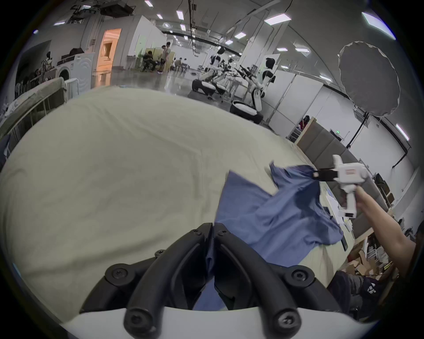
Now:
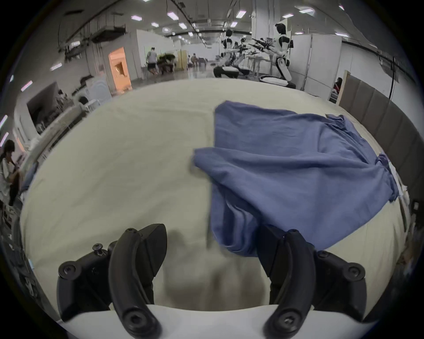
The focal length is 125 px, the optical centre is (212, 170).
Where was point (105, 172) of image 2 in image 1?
[111, 188]
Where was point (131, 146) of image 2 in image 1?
[132, 168]
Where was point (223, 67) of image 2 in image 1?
[202, 82]
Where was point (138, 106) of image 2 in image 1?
[127, 117]
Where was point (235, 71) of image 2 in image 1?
[212, 88]
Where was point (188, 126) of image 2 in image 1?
[176, 161]
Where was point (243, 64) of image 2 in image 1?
[221, 83]
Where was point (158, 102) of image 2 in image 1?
[146, 121]
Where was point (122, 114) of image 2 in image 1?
[111, 121]
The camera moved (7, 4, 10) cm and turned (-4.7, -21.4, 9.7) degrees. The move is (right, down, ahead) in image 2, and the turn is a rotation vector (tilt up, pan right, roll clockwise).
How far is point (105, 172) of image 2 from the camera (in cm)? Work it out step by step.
Match in image 1: (111, 188)
Lens distortion: too large to triangulate
Estimated depth ~ 15.9 cm
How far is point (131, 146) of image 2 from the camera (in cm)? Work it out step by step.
Match in image 1: (132, 168)
Lens distortion: too large to triangulate
Estimated depth ~ 20.1 cm
